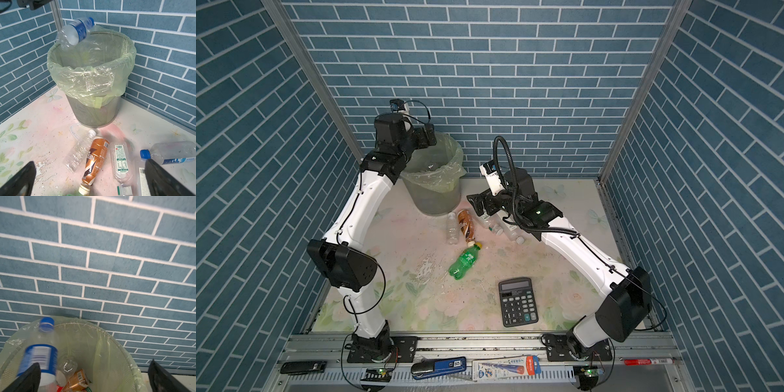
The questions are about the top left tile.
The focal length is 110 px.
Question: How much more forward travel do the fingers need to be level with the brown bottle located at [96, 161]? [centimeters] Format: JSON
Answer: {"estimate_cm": 17.2}

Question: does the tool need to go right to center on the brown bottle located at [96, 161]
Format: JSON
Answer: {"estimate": true}

